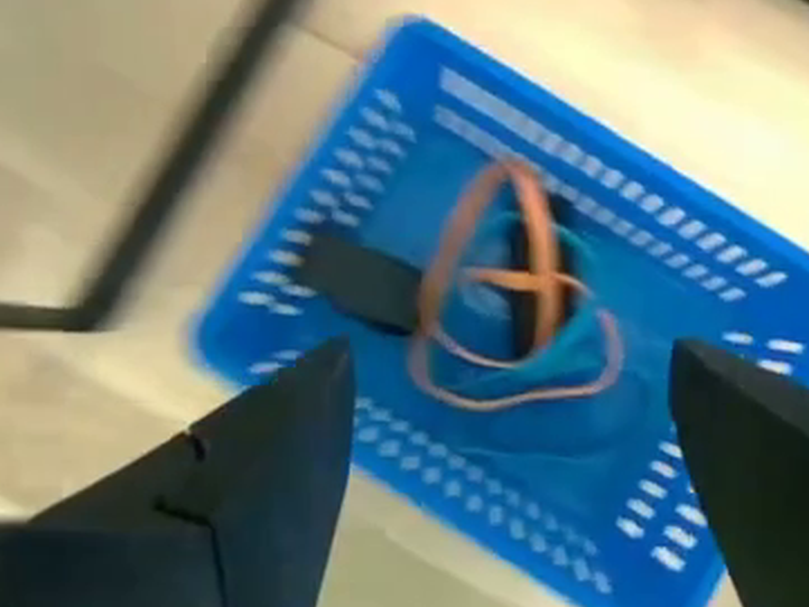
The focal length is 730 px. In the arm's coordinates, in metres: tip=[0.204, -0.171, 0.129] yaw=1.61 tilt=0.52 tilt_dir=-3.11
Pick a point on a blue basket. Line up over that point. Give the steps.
Blue basket: pixel (525, 408)
Going straight down, the gripper lands at: (486, 369)
Offset right in the image: about 0.014 m
Offset up in the image: about -0.013 m
Image right, in the arm's axes = (cos(yaw), sin(yaw)) = (cos(1.61), sin(1.61)) = (-0.039, 0.999)
Image up, in the arm's axes = (-sin(yaw), cos(yaw)) = (-0.999, -0.039)
Move = offset right * image right + offset up * image up = 0.014 * (-0.039, 0.999) + (-0.013) * (-0.999, -0.039) = (0.012, 0.014) m
New position = tip + move = (0.204, -0.171) + (0.012, 0.014) = (0.216, -0.157) m
Length of the move = sqrt(0.012^2 + 0.014^2) = 0.018 m
Lined up already (within 0.02 m)? 0.018 < 0.02, so yes
